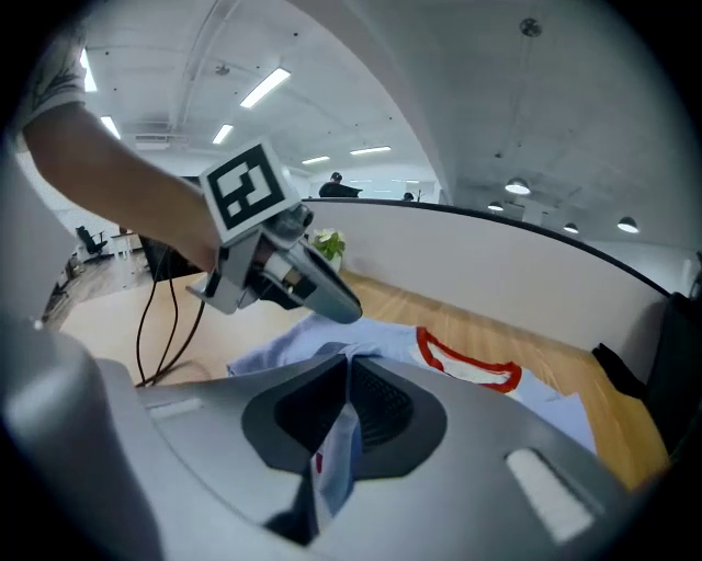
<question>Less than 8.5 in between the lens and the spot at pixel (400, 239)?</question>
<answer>No</answer>
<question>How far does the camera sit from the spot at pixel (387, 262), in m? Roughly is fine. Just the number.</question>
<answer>0.49</answer>
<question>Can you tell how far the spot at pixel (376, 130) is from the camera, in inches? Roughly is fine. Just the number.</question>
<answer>143</answer>
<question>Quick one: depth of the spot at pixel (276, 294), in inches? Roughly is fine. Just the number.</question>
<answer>7</answer>
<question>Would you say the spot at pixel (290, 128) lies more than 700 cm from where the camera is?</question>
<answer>No</answer>
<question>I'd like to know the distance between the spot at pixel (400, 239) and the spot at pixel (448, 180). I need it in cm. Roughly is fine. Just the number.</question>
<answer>431</answer>
